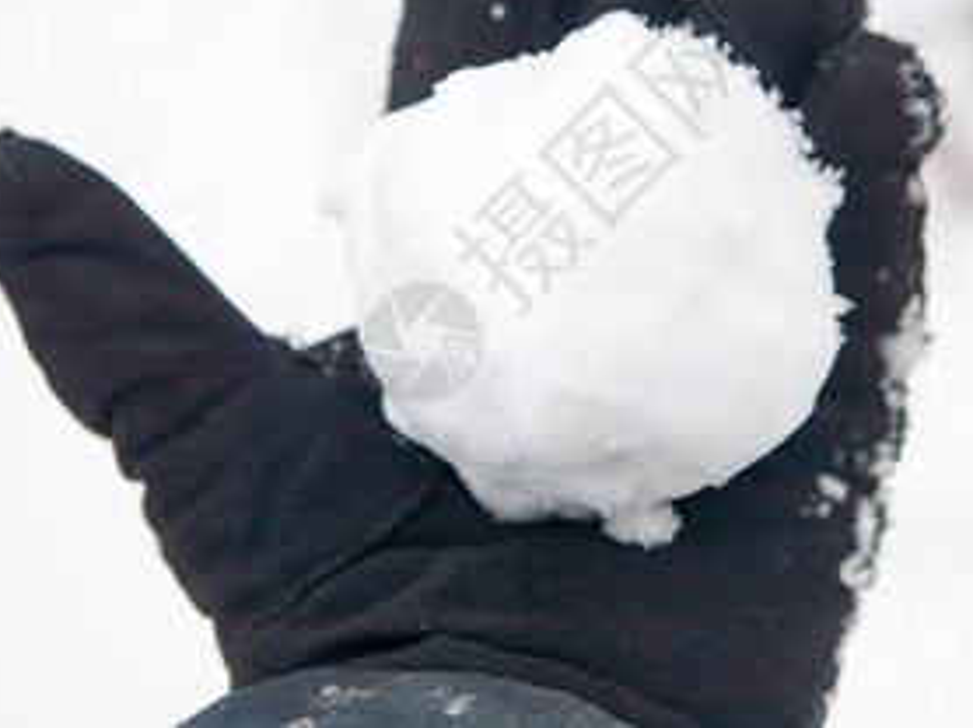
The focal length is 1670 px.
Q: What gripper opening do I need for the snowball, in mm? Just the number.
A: 90
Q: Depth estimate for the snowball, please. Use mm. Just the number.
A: 298
